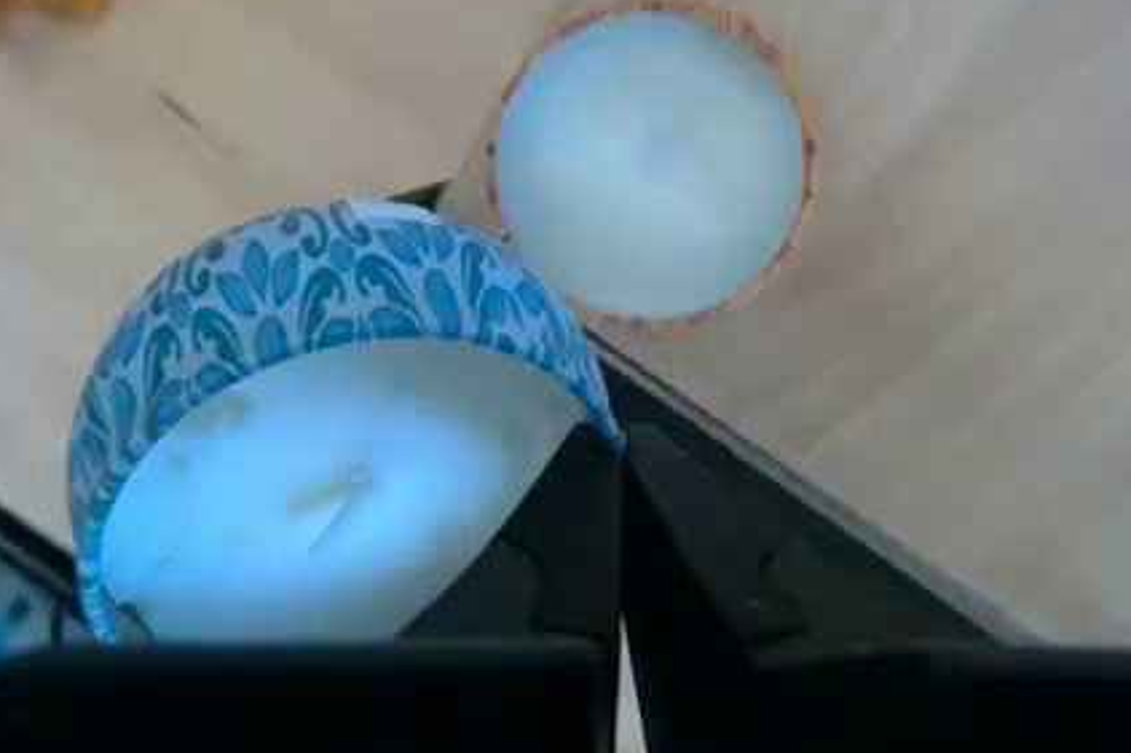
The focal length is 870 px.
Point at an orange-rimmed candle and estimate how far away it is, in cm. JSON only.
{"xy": [655, 159], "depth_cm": 16.1}
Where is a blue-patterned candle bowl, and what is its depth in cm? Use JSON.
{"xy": [330, 430], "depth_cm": 10.5}
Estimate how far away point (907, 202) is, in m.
0.181
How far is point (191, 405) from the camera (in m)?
0.090
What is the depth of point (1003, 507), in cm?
19.3
